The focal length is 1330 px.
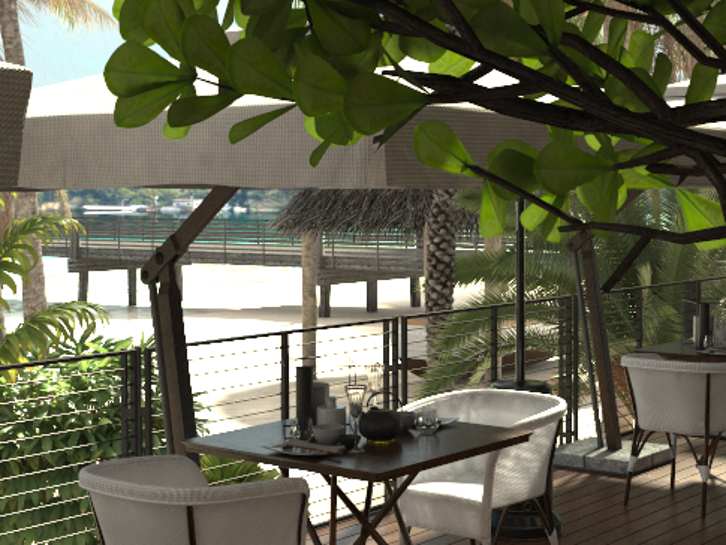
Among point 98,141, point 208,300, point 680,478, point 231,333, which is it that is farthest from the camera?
point 208,300

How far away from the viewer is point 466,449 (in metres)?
4.62

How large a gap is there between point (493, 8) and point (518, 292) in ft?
19.8

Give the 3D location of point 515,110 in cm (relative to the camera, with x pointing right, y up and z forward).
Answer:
(5, 5, 43)

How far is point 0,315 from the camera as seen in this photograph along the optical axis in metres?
12.1

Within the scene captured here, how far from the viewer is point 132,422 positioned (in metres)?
5.62

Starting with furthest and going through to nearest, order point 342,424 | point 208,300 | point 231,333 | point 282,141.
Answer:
1. point 208,300
2. point 231,333
3. point 342,424
4. point 282,141

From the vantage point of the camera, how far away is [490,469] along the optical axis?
511 cm

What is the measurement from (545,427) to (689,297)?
15.7ft

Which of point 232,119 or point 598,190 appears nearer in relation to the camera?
point 598,190

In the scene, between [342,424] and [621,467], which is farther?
[621,467]

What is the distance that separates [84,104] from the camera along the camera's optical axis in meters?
4.08

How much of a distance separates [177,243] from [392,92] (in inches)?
200

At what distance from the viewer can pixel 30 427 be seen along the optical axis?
36.3 feet

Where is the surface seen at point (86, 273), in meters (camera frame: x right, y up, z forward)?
(-9.78, -0.01, 47.38)

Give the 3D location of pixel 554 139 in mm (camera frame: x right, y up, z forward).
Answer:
(66, 45, 452)

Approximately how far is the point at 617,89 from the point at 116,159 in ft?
11.4

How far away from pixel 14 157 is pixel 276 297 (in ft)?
162

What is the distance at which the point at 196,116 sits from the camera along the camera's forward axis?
407 mm

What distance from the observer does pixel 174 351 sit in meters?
5.41

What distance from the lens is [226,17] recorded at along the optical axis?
0.44 m

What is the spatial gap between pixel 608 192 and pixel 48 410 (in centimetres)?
1112

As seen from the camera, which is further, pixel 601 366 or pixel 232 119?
pixel 601 366
